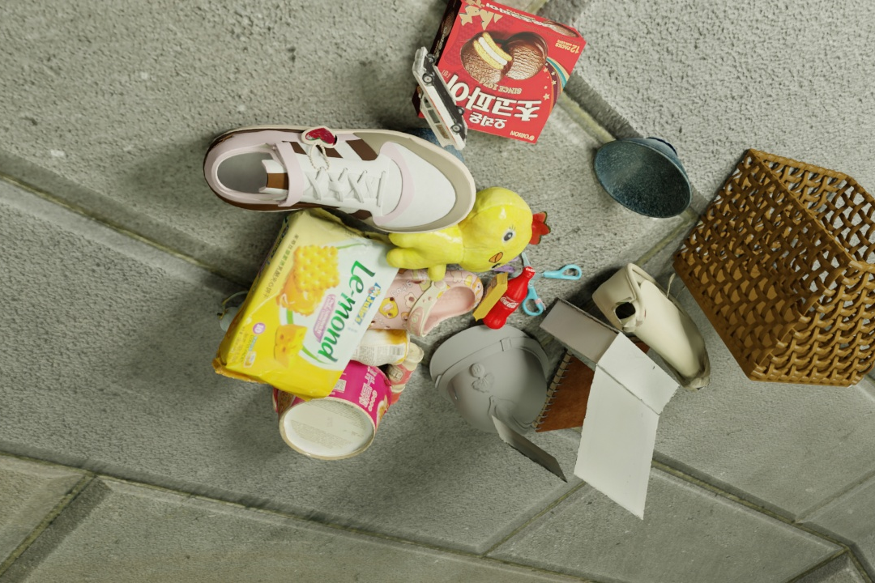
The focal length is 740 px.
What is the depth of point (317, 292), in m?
0.890
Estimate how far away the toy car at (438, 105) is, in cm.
79.2
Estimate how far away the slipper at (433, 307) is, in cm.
102.3
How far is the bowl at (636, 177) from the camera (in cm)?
96.4
